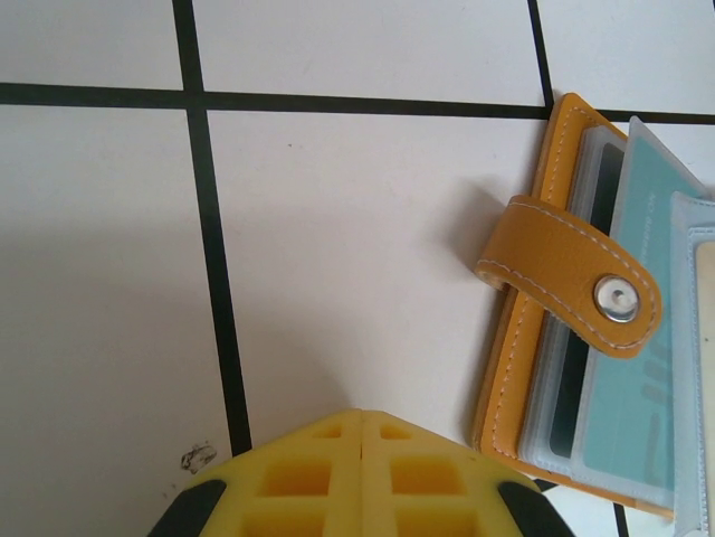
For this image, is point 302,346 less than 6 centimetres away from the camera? nope
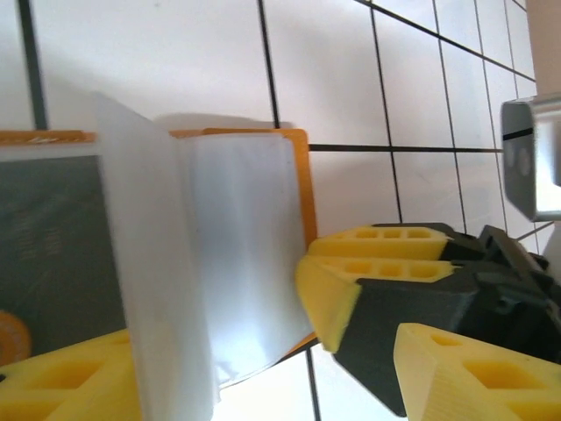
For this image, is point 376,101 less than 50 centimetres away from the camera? yep
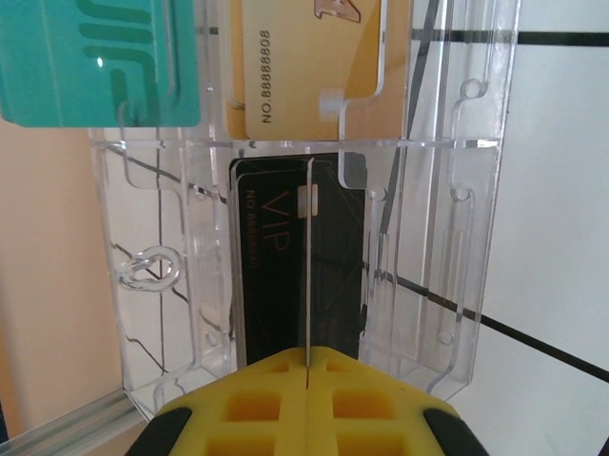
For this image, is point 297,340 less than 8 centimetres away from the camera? nope
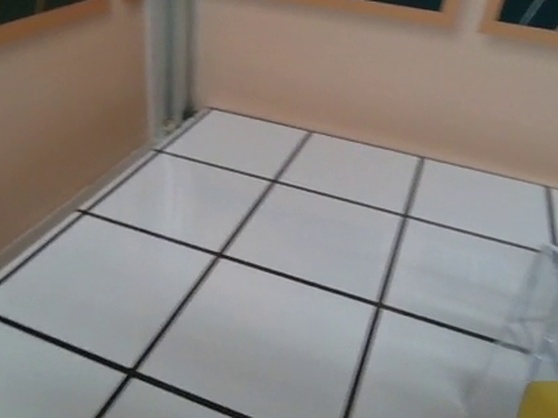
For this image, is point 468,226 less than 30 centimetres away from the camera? nope
